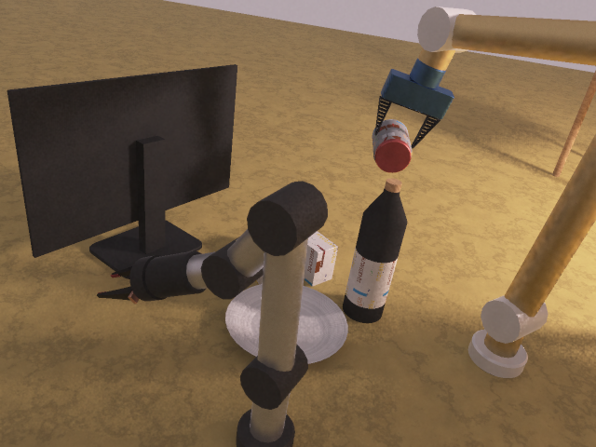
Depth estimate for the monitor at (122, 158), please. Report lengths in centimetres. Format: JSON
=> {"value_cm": 101.4}
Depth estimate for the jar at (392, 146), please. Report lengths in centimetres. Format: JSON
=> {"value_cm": 107.1}
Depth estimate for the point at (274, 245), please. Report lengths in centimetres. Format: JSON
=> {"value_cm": 55.5}
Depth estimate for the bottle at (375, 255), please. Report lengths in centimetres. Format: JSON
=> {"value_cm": 96.3}
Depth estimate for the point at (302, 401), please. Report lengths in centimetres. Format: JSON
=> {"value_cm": 84.2}
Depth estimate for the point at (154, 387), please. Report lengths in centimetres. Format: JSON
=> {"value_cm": 82.6}
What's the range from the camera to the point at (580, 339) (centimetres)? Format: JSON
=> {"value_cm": 109.4}
